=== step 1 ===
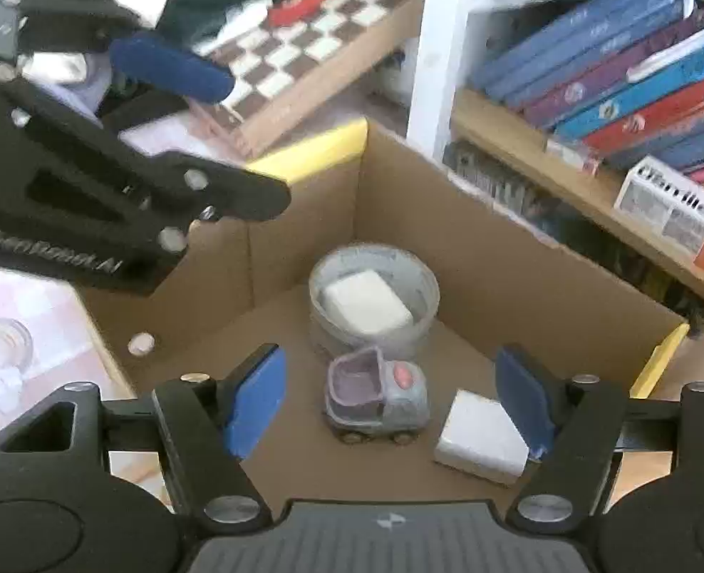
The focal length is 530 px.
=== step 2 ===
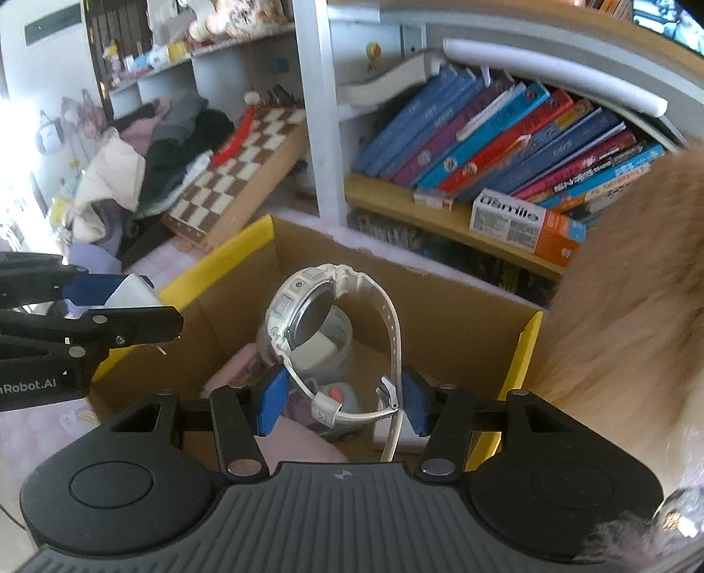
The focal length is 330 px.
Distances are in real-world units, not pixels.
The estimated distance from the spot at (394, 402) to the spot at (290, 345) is 5 cm.
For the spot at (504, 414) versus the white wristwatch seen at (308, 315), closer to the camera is the spot at (504, 414).
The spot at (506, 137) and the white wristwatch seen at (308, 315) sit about 34 cm from each other.
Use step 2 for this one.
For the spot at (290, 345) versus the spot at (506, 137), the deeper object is the spot at (506, 137).
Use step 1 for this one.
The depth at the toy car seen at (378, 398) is 28 cm.
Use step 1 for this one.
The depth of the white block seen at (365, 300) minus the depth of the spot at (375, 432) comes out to 5 cm.
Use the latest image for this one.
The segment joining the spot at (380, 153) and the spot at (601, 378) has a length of 43 cm.
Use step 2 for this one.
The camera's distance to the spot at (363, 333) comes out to 30 cm.
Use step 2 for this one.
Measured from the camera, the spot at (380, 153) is 46 cm away.
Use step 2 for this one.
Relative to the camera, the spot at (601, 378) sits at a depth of 12 cm.
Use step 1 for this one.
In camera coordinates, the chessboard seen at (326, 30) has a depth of 49 cm.
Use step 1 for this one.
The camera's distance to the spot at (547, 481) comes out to 6 cm.
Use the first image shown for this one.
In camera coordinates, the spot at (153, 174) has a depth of 12 cm.
